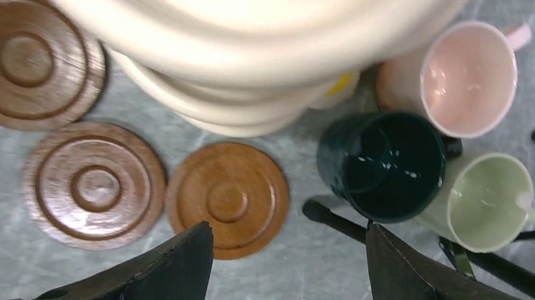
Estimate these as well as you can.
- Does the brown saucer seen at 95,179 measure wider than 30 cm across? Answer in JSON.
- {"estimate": false}
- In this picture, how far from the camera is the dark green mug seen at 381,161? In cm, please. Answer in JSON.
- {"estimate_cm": 35.9}
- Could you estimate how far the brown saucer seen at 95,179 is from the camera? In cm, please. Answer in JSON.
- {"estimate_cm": 30.5}
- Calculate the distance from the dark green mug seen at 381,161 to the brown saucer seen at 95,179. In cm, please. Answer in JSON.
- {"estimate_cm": 26.1}
